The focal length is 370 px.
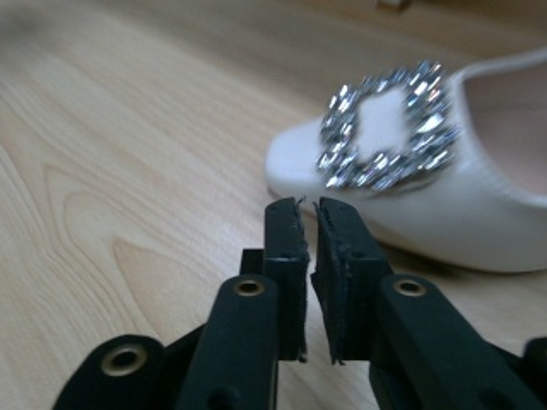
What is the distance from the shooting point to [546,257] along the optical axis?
0.390 ft

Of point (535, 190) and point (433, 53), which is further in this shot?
point (433, 53)

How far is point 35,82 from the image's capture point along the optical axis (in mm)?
248

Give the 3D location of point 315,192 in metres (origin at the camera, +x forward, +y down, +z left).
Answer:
(0.124, -0.004, -0.014)

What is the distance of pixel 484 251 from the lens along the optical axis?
11.9 cm

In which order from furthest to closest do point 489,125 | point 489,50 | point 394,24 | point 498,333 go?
point 394,24 → point 489,50 → point 489,125 → point 498,333

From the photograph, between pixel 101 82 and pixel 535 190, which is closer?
pixel 535 190

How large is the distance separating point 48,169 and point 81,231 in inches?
2.01

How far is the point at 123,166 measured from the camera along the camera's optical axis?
0.186 meters

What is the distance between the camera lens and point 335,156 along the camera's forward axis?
128 millimetres

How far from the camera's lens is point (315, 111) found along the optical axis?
190 millimetres

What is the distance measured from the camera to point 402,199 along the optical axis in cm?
12.2

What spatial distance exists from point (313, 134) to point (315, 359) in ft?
0.261

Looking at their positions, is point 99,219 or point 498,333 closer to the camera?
point 498,333

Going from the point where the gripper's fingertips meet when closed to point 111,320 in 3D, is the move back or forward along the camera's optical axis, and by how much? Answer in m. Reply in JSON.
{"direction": "forward", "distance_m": 0.025}

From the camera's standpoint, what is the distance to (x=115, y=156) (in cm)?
19.2

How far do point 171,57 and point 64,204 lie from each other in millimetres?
122

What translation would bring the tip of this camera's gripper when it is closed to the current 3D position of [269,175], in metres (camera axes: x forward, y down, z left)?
(0.032, -0.018, 0.011)

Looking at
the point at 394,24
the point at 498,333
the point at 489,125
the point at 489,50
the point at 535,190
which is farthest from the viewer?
the point at 394,24

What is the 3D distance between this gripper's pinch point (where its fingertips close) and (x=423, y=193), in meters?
0.040

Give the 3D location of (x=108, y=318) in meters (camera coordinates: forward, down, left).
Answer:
(0.137, 0.042, 0.061)

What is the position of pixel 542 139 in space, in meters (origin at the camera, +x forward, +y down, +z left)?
(0.158, -0.028, -0.116)

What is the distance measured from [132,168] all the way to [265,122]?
0.232 feet

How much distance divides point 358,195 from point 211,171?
0.273 feet

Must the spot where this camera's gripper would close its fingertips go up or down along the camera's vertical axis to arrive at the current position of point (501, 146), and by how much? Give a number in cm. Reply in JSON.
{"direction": "up", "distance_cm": 3.2}

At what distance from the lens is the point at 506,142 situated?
160 millimetres

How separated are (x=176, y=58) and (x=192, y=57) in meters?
0.011
